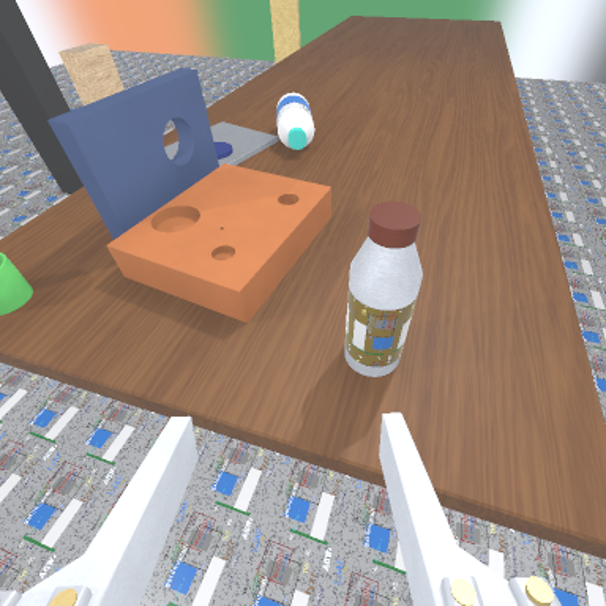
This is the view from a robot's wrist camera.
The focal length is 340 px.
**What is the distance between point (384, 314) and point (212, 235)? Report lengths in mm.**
211

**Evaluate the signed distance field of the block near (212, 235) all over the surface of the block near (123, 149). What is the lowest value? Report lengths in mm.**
11

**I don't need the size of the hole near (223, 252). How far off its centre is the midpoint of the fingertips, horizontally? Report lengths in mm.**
229

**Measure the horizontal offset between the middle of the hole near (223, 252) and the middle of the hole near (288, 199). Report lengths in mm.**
113

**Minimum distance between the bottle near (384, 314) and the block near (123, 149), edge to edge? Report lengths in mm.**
265

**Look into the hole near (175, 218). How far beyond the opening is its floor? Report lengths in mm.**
12

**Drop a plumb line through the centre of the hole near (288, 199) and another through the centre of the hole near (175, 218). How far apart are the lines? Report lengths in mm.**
126

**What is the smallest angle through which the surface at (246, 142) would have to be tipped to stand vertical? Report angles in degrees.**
89

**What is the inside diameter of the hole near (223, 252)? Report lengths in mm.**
23

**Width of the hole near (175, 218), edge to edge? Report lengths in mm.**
52

